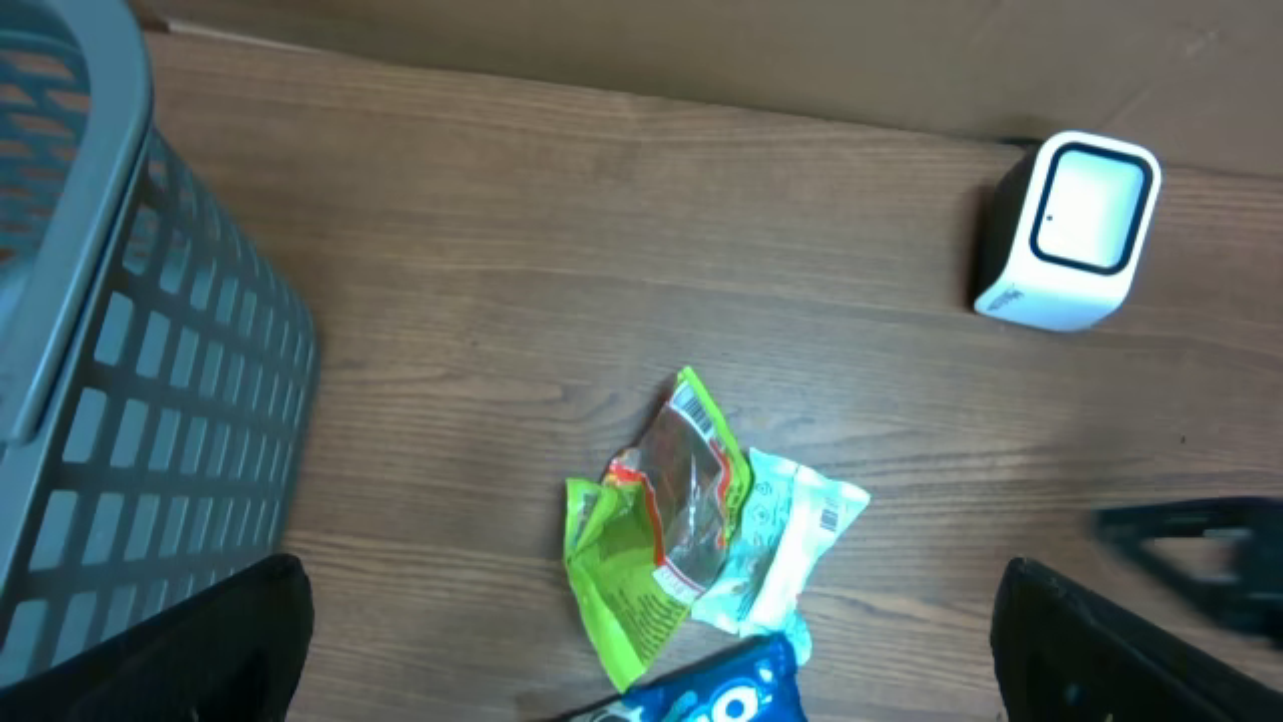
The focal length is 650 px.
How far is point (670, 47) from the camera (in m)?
0.505
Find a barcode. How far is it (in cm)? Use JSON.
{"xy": [684, 402], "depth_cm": 43.1}
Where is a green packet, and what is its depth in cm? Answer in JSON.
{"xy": [652, 518], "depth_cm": 40.9}
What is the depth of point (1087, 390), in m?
0.504
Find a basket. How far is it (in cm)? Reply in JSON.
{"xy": [157, 337], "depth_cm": 26.9}
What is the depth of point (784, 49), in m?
0.492
